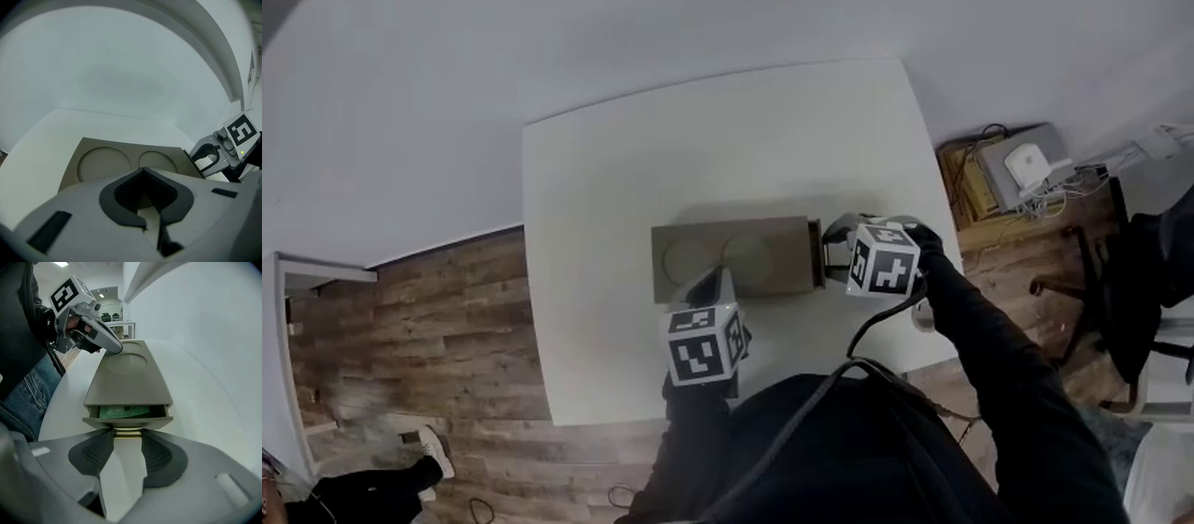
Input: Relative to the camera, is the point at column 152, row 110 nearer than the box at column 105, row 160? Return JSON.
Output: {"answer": false}
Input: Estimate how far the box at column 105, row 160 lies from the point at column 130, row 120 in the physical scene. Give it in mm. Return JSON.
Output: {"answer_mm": 314}
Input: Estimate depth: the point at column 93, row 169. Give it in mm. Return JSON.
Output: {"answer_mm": 107}
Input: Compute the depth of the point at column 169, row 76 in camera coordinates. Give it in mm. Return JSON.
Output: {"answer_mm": 349}
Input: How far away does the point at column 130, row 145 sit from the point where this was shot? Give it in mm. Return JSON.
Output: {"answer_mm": 157}
